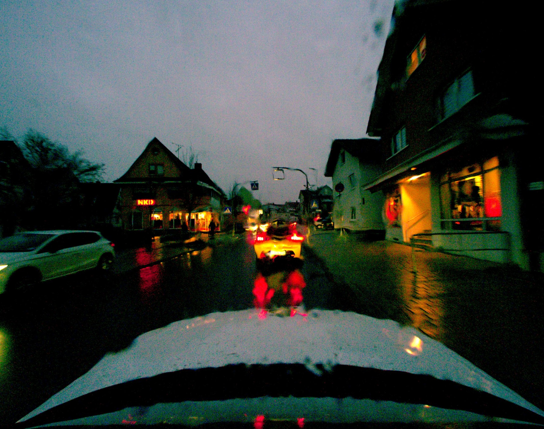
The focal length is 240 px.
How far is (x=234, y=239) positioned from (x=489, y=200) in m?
22.6

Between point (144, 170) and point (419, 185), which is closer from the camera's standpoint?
point (419, 185)

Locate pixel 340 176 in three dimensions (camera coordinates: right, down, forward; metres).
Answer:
(6.86, -3.72, 23.97)

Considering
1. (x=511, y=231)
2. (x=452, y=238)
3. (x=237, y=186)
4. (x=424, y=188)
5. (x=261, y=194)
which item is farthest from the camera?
(x=261, y=194)

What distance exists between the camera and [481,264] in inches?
258

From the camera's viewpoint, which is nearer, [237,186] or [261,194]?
[237,186]

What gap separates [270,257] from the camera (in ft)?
26.8

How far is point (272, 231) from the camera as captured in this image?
846cm

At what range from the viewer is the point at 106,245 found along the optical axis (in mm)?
8191

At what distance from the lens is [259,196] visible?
5068cm

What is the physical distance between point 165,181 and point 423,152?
30.8 meters

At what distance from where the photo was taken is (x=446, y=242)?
8593mm

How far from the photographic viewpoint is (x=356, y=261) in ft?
26.3

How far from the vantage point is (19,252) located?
5.63m

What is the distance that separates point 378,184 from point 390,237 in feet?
10.2

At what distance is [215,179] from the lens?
86.0 feet

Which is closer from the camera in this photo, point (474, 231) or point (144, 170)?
point (474, 231)

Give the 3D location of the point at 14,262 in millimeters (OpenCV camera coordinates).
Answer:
(-5708, 1060, 5396)

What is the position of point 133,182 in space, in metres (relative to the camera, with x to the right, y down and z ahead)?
(-18.05, -4.12, 31.60)

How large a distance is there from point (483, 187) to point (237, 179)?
2230 cm

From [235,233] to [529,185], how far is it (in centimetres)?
2684

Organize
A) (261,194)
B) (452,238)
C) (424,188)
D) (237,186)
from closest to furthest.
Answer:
(452,238) → (424,188) → (237,186) → (261,194)

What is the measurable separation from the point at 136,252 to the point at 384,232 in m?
14.1
